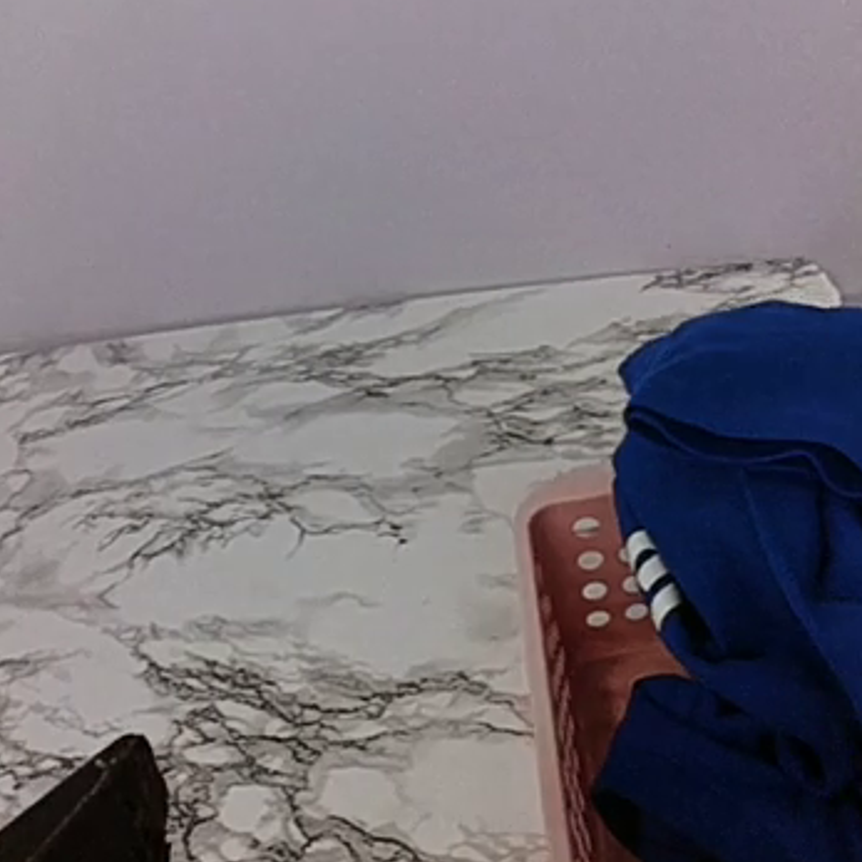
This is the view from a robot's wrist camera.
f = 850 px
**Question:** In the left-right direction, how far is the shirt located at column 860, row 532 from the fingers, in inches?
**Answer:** Estimate: 3.4 in to the right.

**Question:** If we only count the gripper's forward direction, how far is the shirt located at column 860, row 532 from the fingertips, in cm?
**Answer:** Roughly 10.0 cm ahead of the tips.

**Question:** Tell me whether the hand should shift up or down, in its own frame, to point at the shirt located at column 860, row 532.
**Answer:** Go down.

